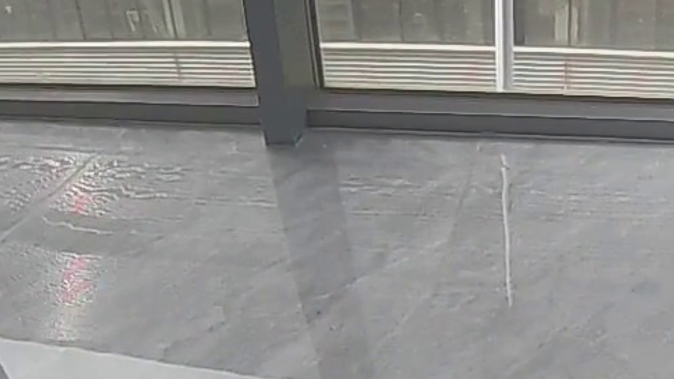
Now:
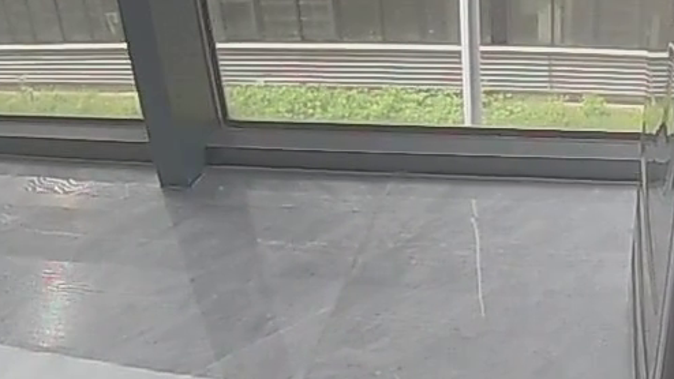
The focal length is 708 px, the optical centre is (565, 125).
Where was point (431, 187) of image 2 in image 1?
[517, 146]
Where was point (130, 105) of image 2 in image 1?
[235, 71]
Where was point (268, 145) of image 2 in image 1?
[364, 109]
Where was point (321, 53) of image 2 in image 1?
[415, 27]
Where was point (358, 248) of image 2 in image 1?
[460, 195]
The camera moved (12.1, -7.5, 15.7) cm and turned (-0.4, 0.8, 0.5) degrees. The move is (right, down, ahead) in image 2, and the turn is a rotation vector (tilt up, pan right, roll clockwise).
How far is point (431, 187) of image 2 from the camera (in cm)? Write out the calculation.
Same point in image 1: (517, 146)
Lens distortion: small
Without the rotation = (517, 146) rotated by (0.4, -0.8, -0.5) degrees = (507, 142)
Parallax in x = 507 - 431 = 76 px
Pixels from centre = 507 - 565 = -58 px
Depth = (focal length * move right - pixels from centre * move ahead) / parallax = (708 * 12.1 - (-58) * 15.7) / 76 = (8566.8 - (-910.6)) / 76 = 9477.4 / 76 = 124.7 cm
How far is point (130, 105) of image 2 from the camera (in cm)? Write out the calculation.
Same point in image 1: (235, 71)
Lens distortion: too large to triangulate
Estimated depth ≈ 130.1 cm
